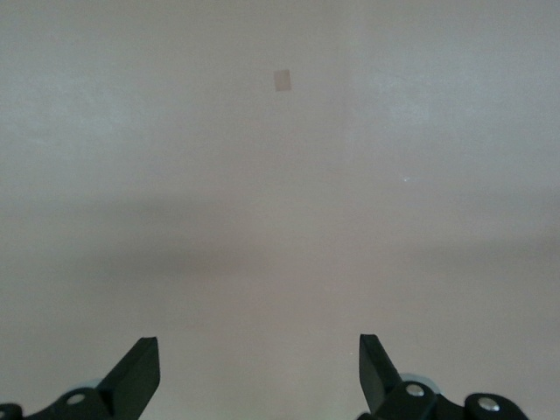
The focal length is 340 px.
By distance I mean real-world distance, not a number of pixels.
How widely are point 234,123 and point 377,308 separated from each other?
38.8 cm

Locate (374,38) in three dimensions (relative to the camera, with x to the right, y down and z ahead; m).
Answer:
(0.133, -0.256, 0.491)

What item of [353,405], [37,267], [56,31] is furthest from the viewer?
[353,405]

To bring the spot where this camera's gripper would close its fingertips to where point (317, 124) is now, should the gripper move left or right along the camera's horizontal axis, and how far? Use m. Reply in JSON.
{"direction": "right", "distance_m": 0.063}

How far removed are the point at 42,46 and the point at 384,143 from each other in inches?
20.91

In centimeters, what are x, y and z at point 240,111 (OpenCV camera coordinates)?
(-6.5, -15.6, 51.5)

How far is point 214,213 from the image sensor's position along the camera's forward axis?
1.803ft

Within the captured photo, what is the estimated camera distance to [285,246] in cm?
56.0

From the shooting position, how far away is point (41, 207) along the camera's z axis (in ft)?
1.798

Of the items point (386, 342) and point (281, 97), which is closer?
point (281, 97)

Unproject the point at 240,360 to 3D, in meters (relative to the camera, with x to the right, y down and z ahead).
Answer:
(-0.076, 0.264, 0.606)

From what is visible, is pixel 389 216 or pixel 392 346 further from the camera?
pixel 392 346

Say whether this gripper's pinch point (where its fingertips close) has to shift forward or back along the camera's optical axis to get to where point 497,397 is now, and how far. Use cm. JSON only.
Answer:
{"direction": "back", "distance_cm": 6.8}

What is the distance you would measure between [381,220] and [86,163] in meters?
0.481

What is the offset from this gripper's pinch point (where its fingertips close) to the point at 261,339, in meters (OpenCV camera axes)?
(-0.028, 0.160, 0.432)

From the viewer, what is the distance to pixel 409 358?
0.602m

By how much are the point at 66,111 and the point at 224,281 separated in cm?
36.3

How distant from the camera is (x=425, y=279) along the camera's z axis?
0.570 metres

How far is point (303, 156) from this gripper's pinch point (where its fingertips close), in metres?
0.397

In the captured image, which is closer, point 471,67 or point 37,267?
point 471,67

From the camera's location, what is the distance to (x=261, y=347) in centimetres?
60.0

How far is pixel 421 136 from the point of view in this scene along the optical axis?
52.1cm

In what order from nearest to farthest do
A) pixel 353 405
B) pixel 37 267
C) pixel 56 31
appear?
1. pixel 56 31
2. pixel 37 267
3. pixel 353 405

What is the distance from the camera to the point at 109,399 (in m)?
0.112

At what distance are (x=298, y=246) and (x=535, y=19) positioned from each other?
0.479 meters

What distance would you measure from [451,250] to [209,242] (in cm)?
40.0

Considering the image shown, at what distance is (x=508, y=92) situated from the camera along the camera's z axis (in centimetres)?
50.6
